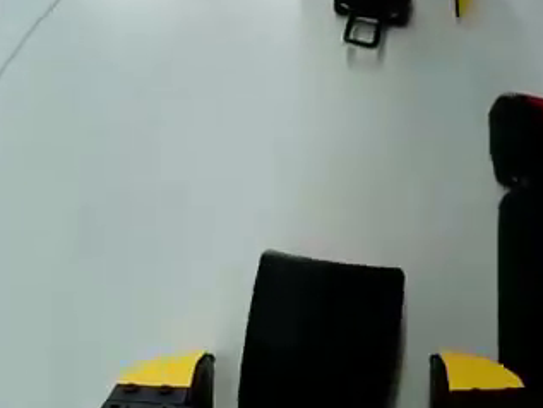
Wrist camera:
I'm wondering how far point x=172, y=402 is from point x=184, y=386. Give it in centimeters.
0.8 centimeters
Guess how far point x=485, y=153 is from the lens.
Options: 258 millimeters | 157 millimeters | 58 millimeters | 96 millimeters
157 millimeters
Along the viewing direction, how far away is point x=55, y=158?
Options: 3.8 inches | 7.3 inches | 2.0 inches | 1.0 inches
7.3 inches
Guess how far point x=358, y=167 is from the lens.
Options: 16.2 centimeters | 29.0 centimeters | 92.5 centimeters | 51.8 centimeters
16.2 centimeters
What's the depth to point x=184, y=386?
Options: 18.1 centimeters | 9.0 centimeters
9.0 centimeters
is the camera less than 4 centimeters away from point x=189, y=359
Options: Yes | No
No
